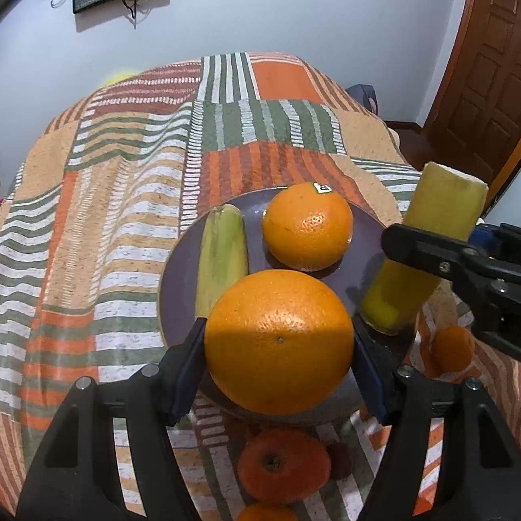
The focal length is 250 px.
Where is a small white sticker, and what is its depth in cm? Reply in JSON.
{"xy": [322, 187], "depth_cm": 16.8}
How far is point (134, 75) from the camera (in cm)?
32.0
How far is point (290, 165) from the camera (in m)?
0.28
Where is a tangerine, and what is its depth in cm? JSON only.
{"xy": [283, 469], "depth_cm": 8.6}
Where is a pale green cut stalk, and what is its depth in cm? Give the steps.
Position in the image: (223, 257)
Edge pixels: (198, 259), (248, 263)
Apparent size = √((248 - 198)² + (263 - 259)²) = 50 px
Real size ≈ 3.4 cm
Depth = focal length × real size / apparent size = 250 × 3.4 / 50 = 17.0 cm
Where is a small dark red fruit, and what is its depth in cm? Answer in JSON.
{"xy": [341, 461], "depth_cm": 10.8}
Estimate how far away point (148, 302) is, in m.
0.17
